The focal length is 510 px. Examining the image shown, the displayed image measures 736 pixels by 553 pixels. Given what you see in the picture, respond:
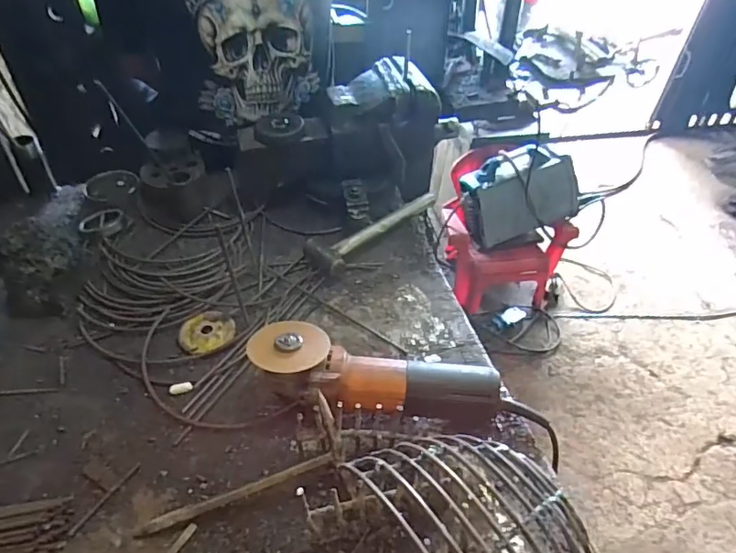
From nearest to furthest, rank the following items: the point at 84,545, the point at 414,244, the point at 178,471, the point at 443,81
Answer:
the point at 84,545 → the point at 178,471 → the point at 414,244 → the point at 443,81

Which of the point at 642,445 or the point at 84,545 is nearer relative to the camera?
the point at 84,545

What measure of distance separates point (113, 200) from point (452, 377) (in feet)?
2.239

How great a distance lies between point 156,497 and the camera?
0.529 meters

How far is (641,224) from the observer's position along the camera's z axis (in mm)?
2265

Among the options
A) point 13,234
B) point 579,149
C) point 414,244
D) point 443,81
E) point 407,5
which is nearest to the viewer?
point 13,234

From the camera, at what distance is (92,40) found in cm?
127.2

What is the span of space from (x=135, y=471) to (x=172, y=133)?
2.547ft

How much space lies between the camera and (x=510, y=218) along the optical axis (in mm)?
1754

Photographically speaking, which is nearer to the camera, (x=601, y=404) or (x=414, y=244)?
(x=414, y=244)

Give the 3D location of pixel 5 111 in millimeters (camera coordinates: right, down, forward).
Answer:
(-1072, -488, 1509)

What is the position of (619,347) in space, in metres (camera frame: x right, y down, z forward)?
(0.899, 0.254, 1.829)

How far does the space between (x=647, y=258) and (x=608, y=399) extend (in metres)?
0.766

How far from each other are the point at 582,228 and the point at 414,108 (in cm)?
126.1

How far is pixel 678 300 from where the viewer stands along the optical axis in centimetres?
200.7

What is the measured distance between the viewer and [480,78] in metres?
1.534

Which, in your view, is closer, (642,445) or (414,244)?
(414,244)

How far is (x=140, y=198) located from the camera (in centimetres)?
90.1

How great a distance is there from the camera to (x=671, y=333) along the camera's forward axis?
1889 millimetres

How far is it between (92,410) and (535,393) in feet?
4.725

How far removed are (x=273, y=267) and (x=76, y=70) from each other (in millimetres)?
960

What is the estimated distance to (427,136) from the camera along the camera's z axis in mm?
863

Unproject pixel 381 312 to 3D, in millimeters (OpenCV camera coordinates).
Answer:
(19, 52, 731)
